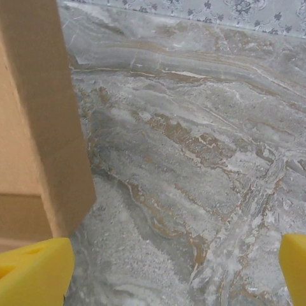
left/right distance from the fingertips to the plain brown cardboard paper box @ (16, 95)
It comes to 8.3 centimeters left.
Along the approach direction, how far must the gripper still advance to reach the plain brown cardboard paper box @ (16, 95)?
Something like 6.1 centimeters.
